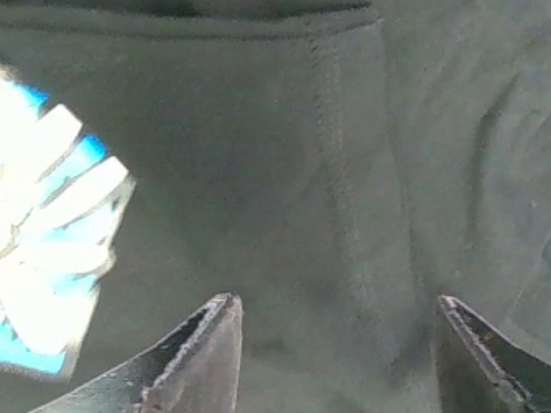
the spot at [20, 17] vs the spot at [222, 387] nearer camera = the spot at [222, 387]
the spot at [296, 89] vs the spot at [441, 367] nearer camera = the spot at [441, 367]
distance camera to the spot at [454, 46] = 7.4 inches
